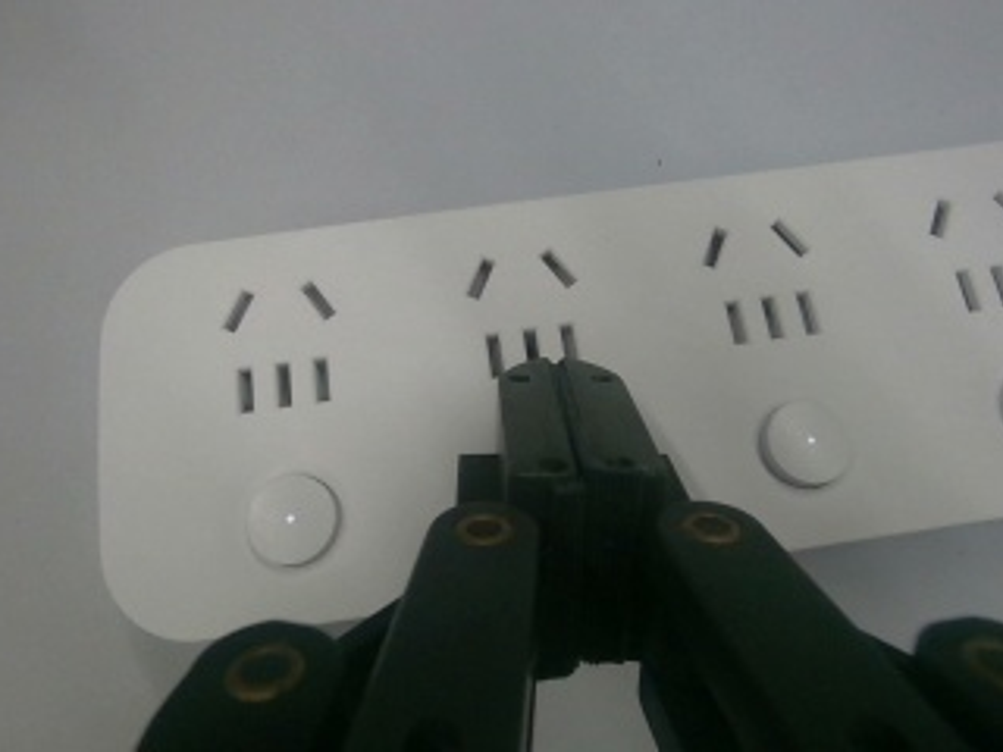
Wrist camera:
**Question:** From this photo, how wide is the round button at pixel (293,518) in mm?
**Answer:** 14

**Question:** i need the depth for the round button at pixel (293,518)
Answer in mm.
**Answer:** 107

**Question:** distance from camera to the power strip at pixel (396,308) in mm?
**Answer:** 119

